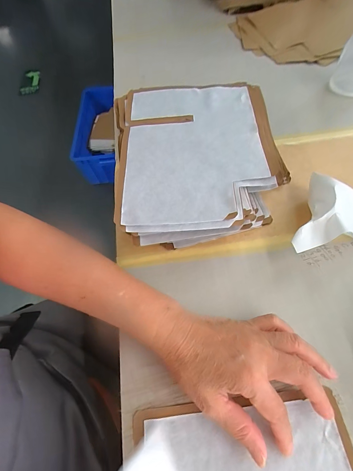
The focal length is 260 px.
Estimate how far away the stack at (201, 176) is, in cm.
36.1
